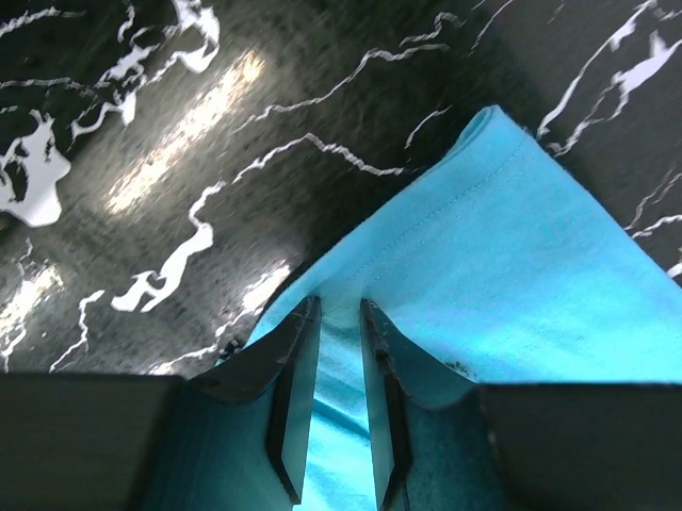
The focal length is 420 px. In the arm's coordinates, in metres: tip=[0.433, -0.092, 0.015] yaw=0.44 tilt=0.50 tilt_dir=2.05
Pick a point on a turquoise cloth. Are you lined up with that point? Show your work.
Turquoise cloth: pixel (496, 263)
Where the gripper would land: (337, 312)
Gap right in the picture ≈ 0.054 m
Gap up in the picture ≈ 0.021 m
Picture right, in the arm's axes = (cos(yaw), sin(yaw)) = (cos(0.44), sin(0.44)) = (0.905, 0.426)
Picture up, in the arm's axes = (-sin(yaw), cos(yaw)) = (-0.426, 0.905)
Move = gap right * picture right + gap up * picture up = 0.054 * (0.905, 0.426) + 0.021 * (-0.426, 0.905) = (0.040, 0.042) m
Target = tip + move = (0.433, -0.092) + (0.040, 0.042) = (0.473, -0.050) m
Length of the move = sqrt(0.040^2 + 0.042^2) = 0.058 m
Lined up (within 0.02 m)? 0.058 >= 0.02, so no
